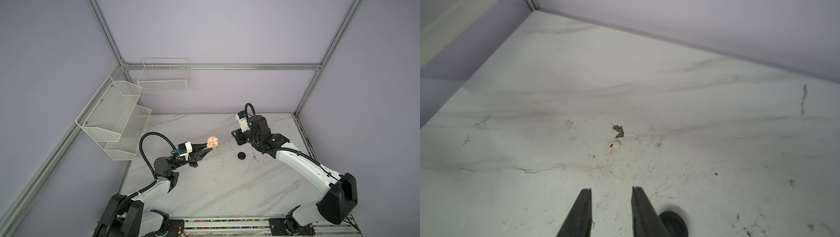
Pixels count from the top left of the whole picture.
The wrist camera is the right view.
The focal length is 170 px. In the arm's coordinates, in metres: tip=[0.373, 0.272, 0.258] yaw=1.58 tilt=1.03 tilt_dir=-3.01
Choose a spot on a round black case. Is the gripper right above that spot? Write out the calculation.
Round black case: at (674, 223)
Going straight down, the gripper lands at: (635, 208)
Gap right in the picture ≈ 0.059 m
Gap up in the picture ≈ -0.019 m
Picture right, in the arm's axes = (cos(yaw), sin(yaw)) = (cos(1.58), sin(1.58)) = (-0.009, 1.000)
Picture up, in the arm's axes = (-sin(yaw), cos(yaw)) = (-1.000, -0.009)
Move = gap right · picture right + gap up · picture up = 0.059 · (-0.009, 1.000) + (-0.019) · (-1.000, -0.009) = (0.018, 0.059) m
Goal = tip + move = (0.373, 0.272) + (0.018, 0.059) = (0.391, 0.331) m
Length of the move = √(0.018² + 0.059²) = 0.062 m
Lined up (within 0.02 m)? 0.062 ≥ 0.02, so no
